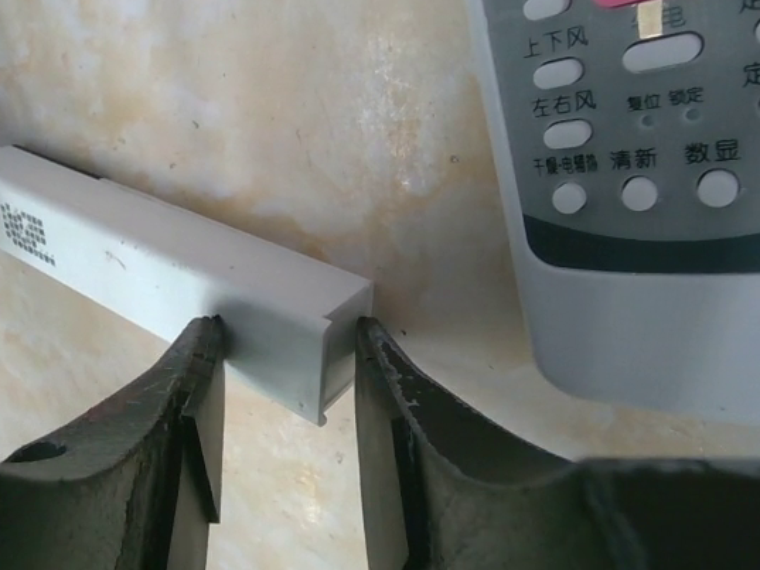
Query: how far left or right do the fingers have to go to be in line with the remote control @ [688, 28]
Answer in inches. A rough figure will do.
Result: right 2 inches
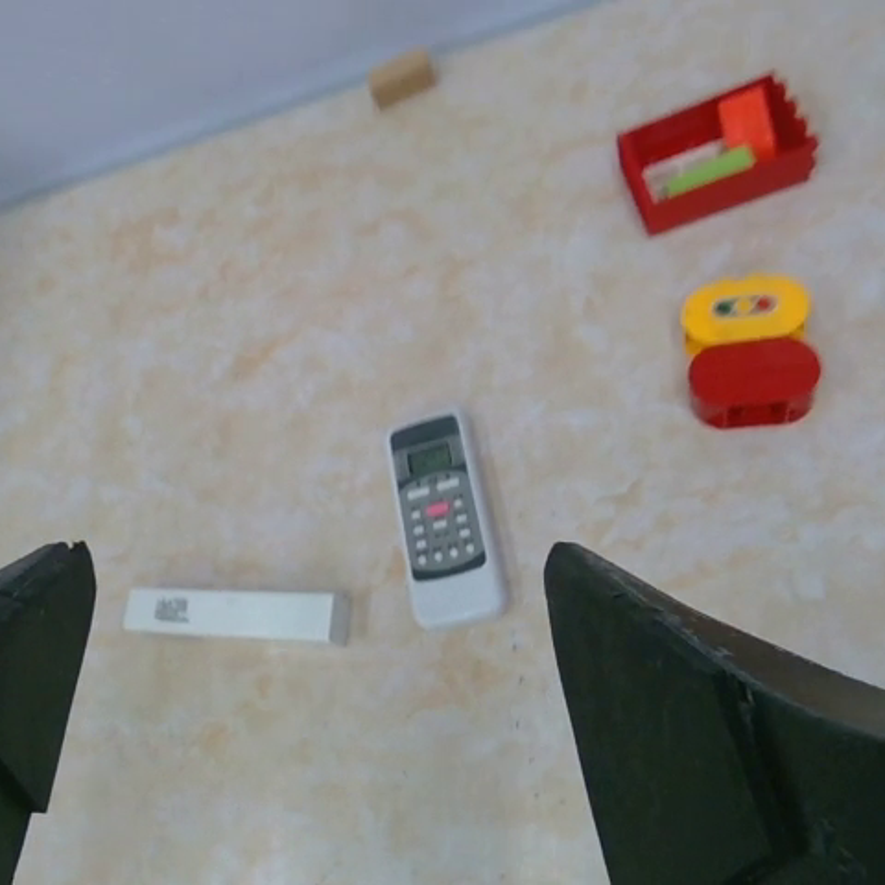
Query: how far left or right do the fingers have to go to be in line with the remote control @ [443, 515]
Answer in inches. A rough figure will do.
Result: right 3 inches
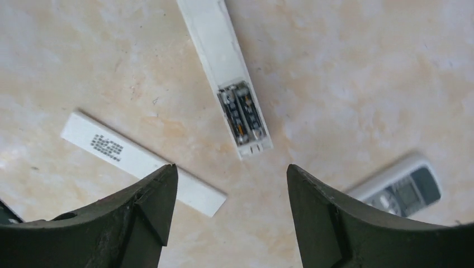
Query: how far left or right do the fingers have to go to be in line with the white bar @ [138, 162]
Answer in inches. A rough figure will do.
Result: left 3 inches
